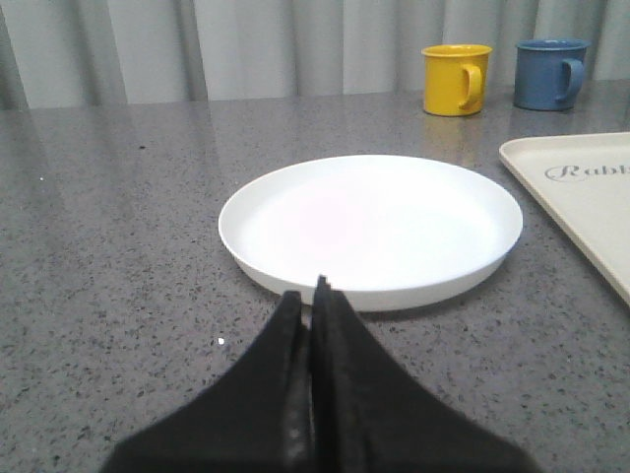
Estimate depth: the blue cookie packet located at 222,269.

not in the image

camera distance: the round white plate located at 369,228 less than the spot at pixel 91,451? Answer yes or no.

no

